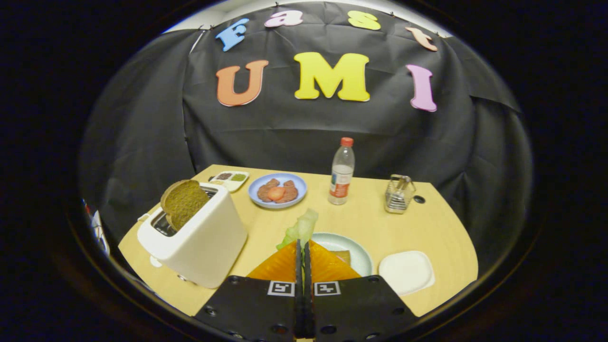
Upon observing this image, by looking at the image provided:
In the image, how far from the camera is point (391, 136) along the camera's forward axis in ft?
2.132

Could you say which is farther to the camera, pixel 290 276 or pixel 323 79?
pixel 323 79

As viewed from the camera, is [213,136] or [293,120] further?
[213,136]

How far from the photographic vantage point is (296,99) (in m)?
0.628

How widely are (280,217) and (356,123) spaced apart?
0.563 metres

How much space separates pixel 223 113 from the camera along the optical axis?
26.55 inches

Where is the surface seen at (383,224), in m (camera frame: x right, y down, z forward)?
(0.214, 0.165, 0.379)

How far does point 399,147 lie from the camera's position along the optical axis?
669mm

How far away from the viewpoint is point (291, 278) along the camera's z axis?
2.91 inches

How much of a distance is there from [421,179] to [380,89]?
24.52 inches

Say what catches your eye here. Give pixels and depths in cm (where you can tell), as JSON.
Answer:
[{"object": "white tray", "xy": [407, 272]}, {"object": "blue plate", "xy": [295, 182], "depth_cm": 56.2}, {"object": "white toaster", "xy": [202, 240], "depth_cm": 16.4}, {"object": "pale round plate", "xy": [355, 250], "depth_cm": 28.1}, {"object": "water bottle", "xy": [342, 172]}, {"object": "leafy greens", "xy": [301, 229]}]

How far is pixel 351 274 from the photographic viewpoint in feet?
0.251

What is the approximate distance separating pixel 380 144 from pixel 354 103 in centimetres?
25.9

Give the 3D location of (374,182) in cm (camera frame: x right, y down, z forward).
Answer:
(28.3, 4.1, 61.3)

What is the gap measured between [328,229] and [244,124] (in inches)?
26.80

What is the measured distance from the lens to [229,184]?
531 mm

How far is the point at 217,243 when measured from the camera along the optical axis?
0.200 m

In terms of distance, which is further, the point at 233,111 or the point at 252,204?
the point at 233,111
